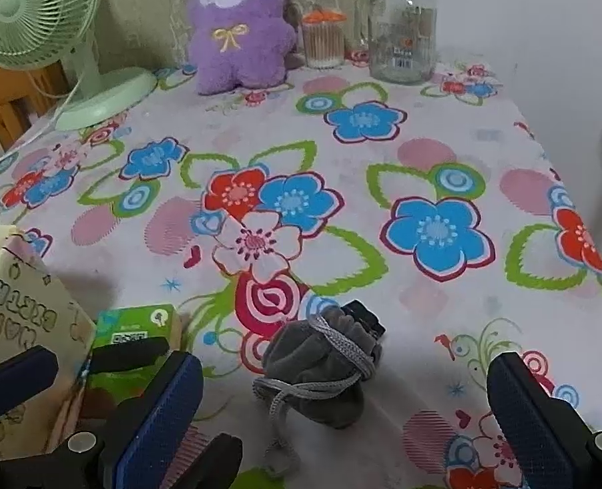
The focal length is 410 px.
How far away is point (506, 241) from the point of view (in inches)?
10.39

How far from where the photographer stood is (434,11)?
15.89 inches

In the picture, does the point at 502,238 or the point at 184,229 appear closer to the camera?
the point at 502,238

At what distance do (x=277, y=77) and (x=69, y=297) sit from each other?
14.60 inches

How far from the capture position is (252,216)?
0.313 meters

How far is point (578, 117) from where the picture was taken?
1.899ft

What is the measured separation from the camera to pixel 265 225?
0.998 ft

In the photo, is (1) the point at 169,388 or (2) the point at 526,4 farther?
(2) the point at 526,4

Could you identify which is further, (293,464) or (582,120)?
(582,120)

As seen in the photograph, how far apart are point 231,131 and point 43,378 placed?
1.071 feet

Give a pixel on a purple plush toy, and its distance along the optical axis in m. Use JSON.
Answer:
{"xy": [240, 23], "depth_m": 0.446}

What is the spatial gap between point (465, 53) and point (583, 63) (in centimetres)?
21.5

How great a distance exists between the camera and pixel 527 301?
0.226 meters

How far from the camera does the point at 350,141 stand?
14.72 inches

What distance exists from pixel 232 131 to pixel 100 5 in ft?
1.329

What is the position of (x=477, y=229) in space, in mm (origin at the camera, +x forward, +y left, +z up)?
(276, -126, 11)

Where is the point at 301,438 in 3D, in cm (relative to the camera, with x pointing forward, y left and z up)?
(18.9, 0.2, -9.7)

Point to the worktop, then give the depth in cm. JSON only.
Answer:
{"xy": [414, 163], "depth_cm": 34.0}

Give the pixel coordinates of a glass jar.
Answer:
(404, 31)

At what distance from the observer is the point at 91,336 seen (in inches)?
9.44

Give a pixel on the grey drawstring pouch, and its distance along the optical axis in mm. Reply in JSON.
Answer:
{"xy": [320, 363], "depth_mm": 186}
